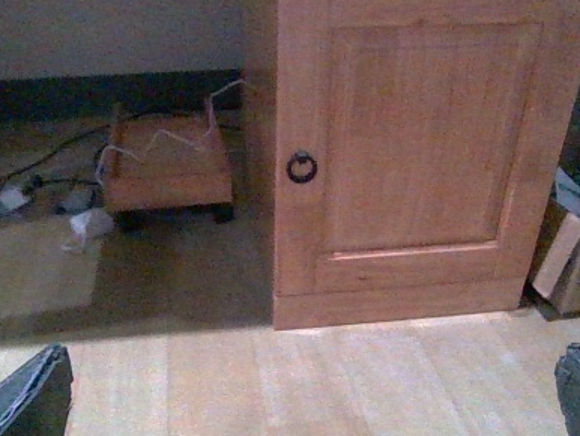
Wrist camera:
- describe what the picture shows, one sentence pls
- A wooden cabinet with a dark ring pull stands on a pale wood floor, with a low wooden stand and loose cables in the shadow to its left and a box-like item at the right edge.
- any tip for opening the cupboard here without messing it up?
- Hook the ring pull gently and draw the door slowly toward you, keeping the space in front clear.
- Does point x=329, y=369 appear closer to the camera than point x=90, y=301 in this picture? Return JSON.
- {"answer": true}
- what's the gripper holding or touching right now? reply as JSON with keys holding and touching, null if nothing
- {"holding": null, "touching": null}
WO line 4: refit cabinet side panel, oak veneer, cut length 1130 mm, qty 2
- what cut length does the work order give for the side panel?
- 1130 mm
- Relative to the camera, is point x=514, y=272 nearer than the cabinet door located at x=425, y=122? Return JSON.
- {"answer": false}
